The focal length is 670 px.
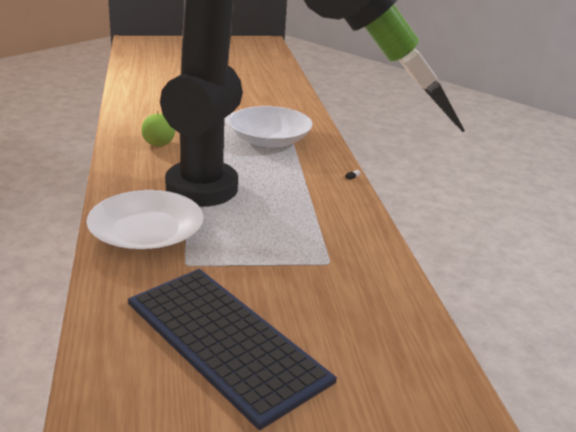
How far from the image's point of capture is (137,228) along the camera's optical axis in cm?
115.0

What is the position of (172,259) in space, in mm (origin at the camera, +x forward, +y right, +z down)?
(1087, -190, 72)

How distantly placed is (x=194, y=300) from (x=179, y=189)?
315mm

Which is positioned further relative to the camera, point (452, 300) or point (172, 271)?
point (452, 300)

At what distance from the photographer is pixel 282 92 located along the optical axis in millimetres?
1802

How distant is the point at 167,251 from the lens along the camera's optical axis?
3.632ft

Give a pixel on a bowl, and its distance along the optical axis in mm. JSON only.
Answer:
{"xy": [270, 125], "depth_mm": 1570}

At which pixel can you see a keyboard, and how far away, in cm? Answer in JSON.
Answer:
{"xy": [233, 347], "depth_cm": 89.1}

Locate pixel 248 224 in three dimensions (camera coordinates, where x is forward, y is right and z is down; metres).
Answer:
(1.194, -0.071, 0.016)

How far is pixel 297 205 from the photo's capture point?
4.163ft

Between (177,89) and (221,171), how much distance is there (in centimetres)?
18.8

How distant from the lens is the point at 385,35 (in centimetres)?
96.1

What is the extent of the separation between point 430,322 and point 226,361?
0.317 m

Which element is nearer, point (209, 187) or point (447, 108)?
point (447, 108)

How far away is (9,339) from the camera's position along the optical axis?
2068 millimetres

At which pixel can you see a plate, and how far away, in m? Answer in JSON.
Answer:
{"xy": [144, 219], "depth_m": 1.179}

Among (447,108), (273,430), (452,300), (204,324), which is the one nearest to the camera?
(273,430)

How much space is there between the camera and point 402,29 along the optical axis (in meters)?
0.960

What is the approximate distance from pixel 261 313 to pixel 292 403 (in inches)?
7.51

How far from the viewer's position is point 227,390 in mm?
827
